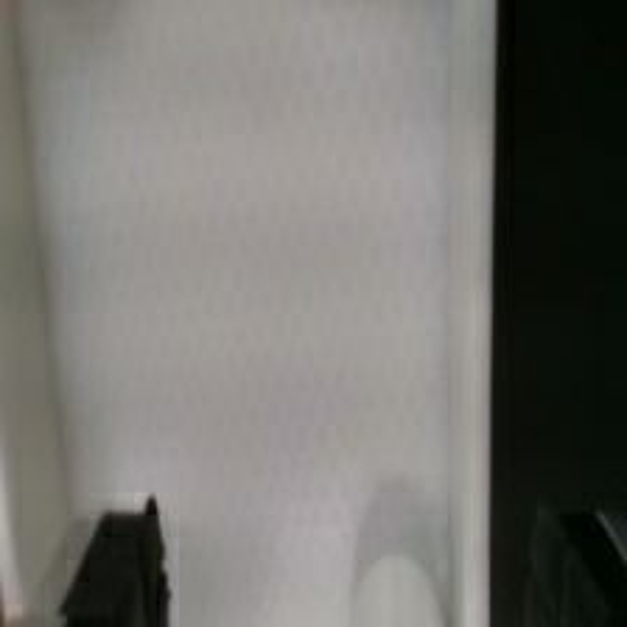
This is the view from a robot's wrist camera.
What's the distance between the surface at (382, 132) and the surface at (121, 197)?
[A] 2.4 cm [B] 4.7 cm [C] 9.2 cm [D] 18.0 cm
C
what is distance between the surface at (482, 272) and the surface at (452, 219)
1.4 cm
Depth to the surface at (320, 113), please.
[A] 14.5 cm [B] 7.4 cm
A
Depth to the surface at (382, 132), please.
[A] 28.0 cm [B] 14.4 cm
B
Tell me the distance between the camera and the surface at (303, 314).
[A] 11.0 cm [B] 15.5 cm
B
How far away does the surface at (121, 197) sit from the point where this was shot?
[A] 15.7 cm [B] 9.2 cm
A
